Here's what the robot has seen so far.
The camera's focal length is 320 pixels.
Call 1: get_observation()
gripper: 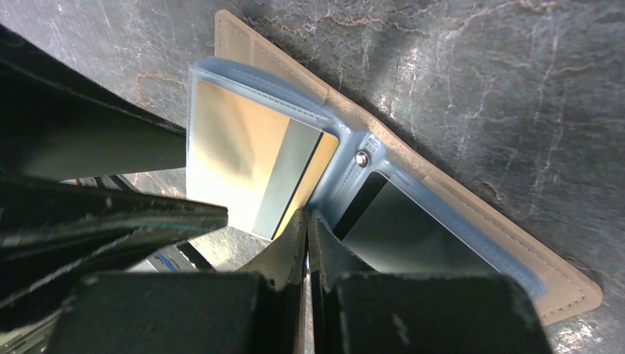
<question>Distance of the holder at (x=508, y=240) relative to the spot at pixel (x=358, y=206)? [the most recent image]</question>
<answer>5.0 cm.</answer>
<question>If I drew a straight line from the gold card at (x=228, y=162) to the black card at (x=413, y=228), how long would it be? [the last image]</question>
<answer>8.1 cm.</answer>
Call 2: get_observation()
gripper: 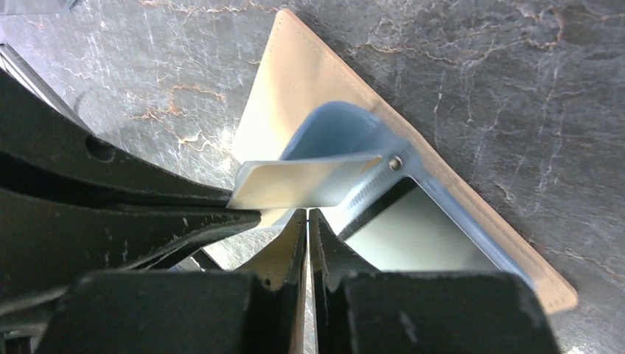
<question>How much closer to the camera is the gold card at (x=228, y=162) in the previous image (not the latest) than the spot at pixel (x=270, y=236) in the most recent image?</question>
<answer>8.5 cm.</answer>
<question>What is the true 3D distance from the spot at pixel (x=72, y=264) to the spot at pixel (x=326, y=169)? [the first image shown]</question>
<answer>9.2 cm.</answer>
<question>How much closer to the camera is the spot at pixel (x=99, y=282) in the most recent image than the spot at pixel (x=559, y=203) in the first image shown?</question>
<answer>5.1 cm.</answer>
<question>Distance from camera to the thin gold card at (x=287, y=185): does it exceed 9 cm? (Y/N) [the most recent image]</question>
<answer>Y.</answer>
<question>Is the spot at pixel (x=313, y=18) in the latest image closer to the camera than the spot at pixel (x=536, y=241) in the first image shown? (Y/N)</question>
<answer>N.</answer>
